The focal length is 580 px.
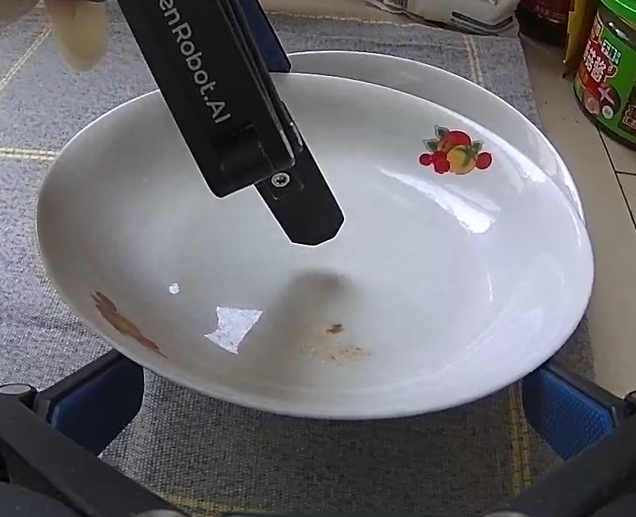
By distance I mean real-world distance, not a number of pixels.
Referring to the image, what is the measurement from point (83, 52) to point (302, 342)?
4.54 inches

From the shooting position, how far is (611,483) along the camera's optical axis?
0.064m

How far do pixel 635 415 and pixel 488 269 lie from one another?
0.265ft

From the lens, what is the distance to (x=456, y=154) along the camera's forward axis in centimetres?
18.1

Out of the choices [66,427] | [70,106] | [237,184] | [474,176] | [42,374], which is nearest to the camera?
[66,427]

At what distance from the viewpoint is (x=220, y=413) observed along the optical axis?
0.652ft

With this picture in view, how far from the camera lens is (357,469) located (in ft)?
0.615

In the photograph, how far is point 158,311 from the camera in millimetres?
141

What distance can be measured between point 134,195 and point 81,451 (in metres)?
0.100

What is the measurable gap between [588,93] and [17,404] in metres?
0.335

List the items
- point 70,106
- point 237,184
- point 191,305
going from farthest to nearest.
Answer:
point 70,106
point 191,305
point 237,184

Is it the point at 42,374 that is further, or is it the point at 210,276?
the point at 42,374

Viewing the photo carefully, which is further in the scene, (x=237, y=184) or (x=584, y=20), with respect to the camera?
(x=584, y=20)

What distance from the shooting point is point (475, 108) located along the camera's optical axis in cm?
20.8

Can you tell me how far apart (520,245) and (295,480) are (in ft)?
0.340

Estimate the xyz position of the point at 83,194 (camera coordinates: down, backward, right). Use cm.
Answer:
(-1.6, -14.5, -6.2)

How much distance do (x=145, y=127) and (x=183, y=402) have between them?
3.77 inches

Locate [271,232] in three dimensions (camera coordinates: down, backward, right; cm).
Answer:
(-0.7, -16.8, -1.3)

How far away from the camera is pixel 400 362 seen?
14.2 centimetres

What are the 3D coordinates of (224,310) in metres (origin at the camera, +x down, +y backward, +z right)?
(0.013, -0.150, -0.024)

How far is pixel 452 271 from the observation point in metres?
0.160

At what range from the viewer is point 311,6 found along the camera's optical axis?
1.282 ft

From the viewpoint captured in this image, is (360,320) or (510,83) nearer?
(360,320)
